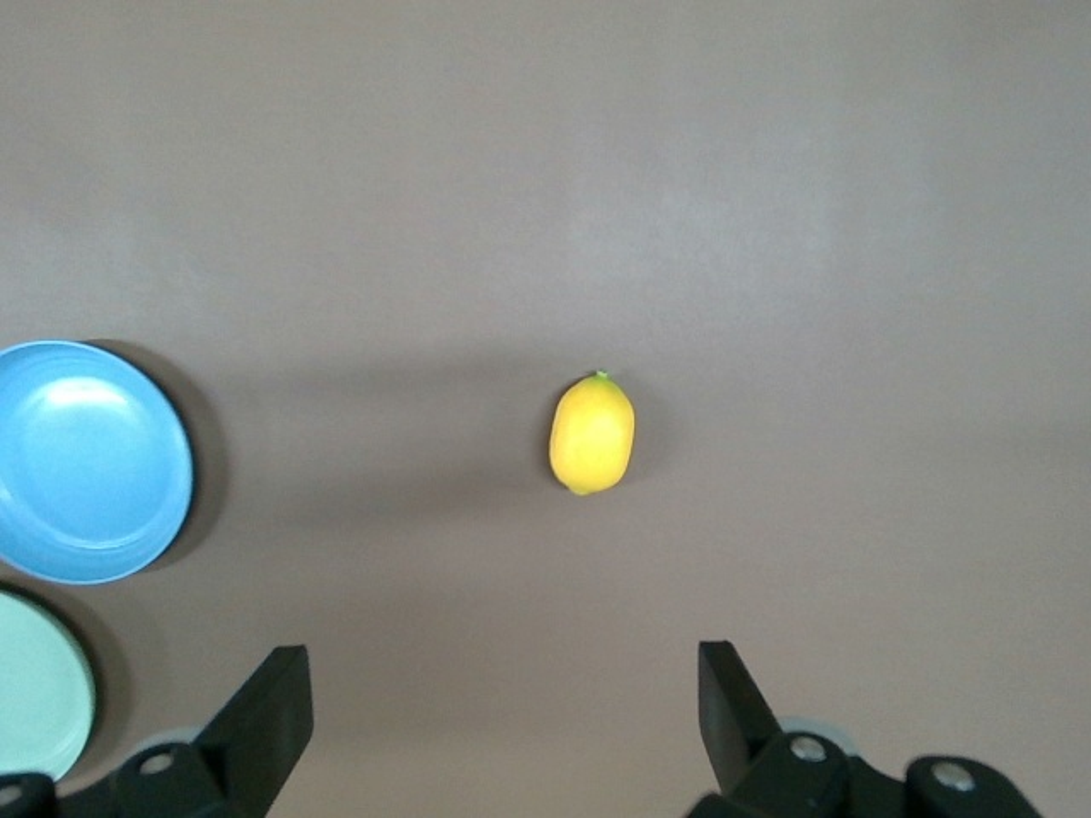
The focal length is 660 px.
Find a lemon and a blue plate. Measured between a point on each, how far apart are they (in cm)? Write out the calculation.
Lemon: at (597, 418), depth ≈ 46.3 cm
Blue plate: at (96, 460), depth ≈ 52.6 cm
Gap in the image plane ≈ 40.0 cm
Depth gap = 52.6 - 46.3 = 6.3 cm
Straight-line distance = √(gap in the image plane² + depth gap²) = √(40.0² + 6.3²) = 40.5 cm
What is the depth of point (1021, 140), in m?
0.474
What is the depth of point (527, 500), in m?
0.528
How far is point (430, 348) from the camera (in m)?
0.512
